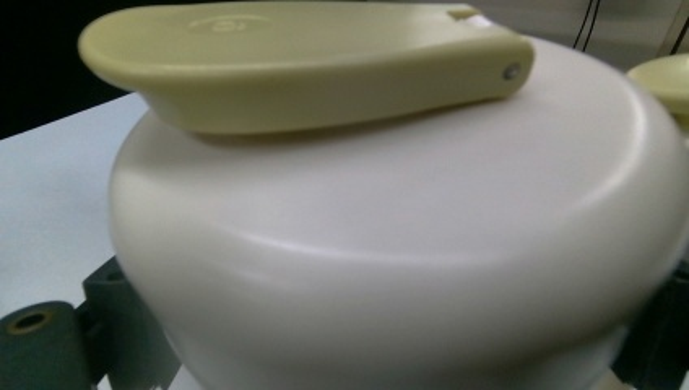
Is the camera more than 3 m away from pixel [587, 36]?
no
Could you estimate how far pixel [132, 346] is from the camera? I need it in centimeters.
Roughly 7.9 cm from the viewpoint.
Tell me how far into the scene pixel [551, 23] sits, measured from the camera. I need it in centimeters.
It's 111.4 cm away.
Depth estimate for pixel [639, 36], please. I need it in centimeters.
The depth is 101.0 cm.
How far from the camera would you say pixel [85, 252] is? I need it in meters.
Around 0.193 m.
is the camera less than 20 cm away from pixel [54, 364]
yes
